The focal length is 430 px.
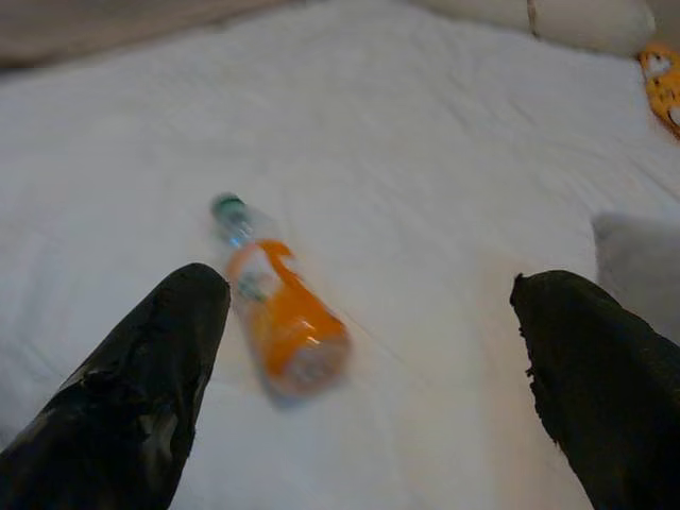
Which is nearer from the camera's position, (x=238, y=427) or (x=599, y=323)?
(x=599, y=323)

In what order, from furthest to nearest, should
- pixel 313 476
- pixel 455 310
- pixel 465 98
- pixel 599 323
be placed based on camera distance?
pixel 465 98, pixel 455 310, pixel 313 476, pixel 599 323

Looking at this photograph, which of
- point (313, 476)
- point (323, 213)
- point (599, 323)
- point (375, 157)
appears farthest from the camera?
point (375, 157)

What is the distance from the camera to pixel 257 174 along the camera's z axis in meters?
0.43

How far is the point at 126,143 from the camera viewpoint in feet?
1.45

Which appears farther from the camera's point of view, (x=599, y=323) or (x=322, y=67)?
(x=322, y=67)

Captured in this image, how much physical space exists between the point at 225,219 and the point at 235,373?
0.399ft

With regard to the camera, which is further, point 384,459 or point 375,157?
point 375,157

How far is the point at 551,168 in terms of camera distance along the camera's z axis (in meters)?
0.54

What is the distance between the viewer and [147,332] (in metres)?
0.07

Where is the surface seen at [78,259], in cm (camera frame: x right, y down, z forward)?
(-19.4, 0.7, 32.4)

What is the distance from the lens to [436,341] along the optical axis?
0.31 metres

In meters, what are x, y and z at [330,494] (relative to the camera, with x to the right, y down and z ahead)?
(-0.004, 0.130, 0.231)

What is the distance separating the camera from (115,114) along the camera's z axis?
18.89 inches

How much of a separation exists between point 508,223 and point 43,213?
415 mm

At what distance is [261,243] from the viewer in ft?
0.95

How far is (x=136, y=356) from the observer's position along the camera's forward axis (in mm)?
64

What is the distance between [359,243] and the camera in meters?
0.37

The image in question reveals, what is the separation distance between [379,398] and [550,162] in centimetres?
42.1

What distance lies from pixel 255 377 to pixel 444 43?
79.9 centimetres

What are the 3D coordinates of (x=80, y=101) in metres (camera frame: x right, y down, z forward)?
(-0.291, -0.168, 0.490)

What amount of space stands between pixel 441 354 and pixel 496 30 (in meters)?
0.91

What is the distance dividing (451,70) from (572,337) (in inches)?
29.85
